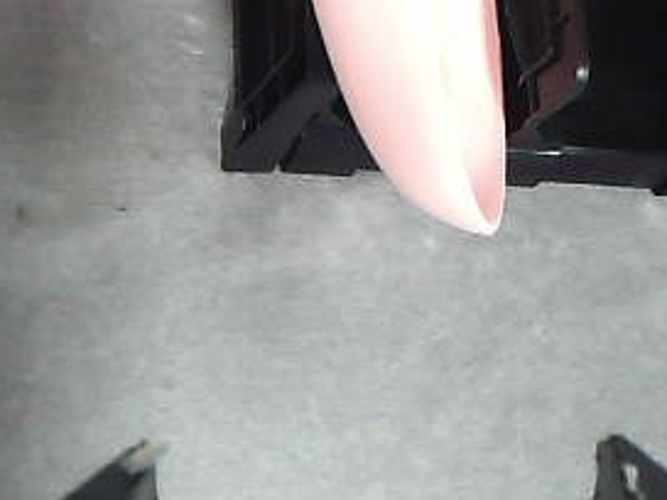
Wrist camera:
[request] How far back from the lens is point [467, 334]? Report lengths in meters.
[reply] Point [467, 334] appears at a camera distance of 0.361 m.
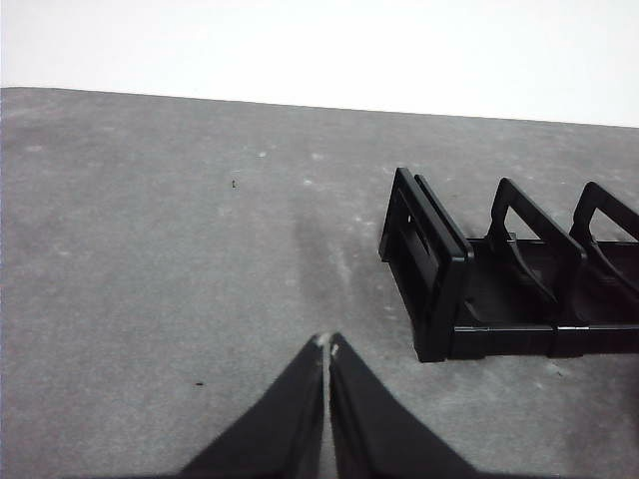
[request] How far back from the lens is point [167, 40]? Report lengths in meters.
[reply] Point [167, 40] appears at a camera distance of 0.636 m.
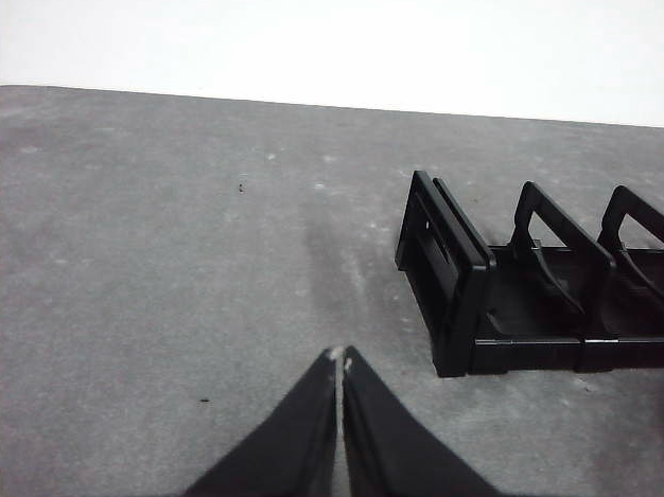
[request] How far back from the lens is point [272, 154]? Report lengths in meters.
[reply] Point [272, 154] appears at a camera distance of 0.538 m.
